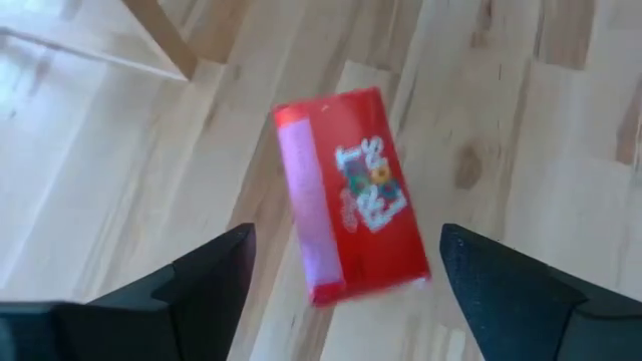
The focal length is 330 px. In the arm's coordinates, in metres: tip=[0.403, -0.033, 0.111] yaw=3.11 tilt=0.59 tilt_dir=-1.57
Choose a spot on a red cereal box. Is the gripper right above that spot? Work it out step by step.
Red cereal box: at (359, 239)
Where the gripper would land: (353, 239)
Error right in the picture ≈ 0.002 m
Error up in the picture ≈ 0.000 m
Picture right, in the arm's axes = (cos(yaw), sin(yaw)) = (cos(3.11), sin(3.11)) = (-1.000, 0.032)
Picture up, in the arm's axes = (-sin(yaw), cos(yaw)) = (-0.032, -1.000)
Move = error right · picture right + error up · picture up = 0.002 · (-1.000, 0.032) + 0.000 · (-0.032, -1.000) = (-0.002, 0.000) m
New position = tip + move = (0.403, -0.033) + (-0.002, 0.000) = (0.401, -0.033) m
Distance to move = √((-0.002)² + 0.000²) = 0.002 m
Lined up (within 0.02 m)? 0.002 < 0.02, so yes
